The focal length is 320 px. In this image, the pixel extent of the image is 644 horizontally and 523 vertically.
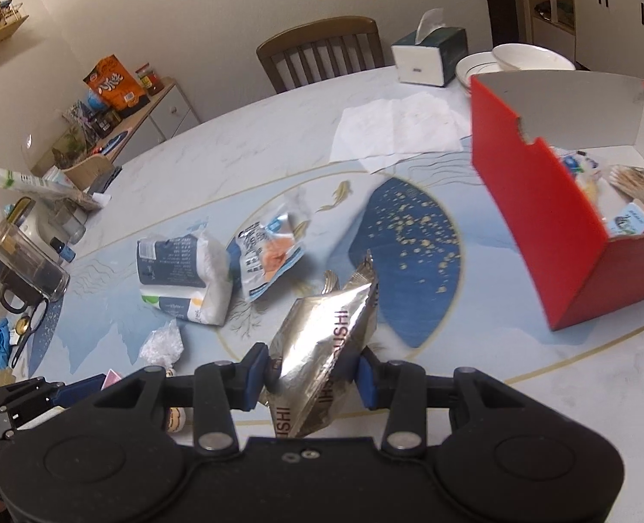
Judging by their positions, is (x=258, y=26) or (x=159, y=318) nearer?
(x=159, y=318)

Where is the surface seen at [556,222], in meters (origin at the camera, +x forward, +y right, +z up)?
(0.169, 0.156, 0.027)

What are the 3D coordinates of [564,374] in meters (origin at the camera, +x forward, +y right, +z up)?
(0.174, 0.179, -0.081)

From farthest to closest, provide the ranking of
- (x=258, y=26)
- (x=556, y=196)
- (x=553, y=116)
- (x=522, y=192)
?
(x=258, y=26), (x=553, y=116), (x=522, y=192), (x=556, y=196)

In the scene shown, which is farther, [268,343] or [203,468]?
[268,343]

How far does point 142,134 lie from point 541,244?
105.2 centimetres

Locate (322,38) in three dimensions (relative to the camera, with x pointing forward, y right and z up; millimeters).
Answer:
(960, 7, 813)

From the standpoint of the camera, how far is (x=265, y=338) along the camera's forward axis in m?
0.271

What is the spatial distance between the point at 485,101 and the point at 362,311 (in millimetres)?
232

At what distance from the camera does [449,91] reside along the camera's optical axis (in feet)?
1.404

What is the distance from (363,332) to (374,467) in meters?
0.073

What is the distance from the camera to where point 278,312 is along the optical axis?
283 mm

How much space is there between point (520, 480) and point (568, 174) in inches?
6.95

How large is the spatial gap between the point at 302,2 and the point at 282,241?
42.37 inches

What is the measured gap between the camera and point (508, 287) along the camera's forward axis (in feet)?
0.756

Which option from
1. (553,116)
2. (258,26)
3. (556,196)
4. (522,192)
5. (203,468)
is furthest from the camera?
(258,26)

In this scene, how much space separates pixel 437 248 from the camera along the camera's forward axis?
274 mm

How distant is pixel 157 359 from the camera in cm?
25.9

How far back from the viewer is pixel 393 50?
0.439m

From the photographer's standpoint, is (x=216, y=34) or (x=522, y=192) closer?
(x=522, y=192)

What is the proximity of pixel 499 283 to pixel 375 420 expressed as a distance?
14.7 centimetres

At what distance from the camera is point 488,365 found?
0.660 ft

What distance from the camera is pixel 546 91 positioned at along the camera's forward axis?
0.780ft
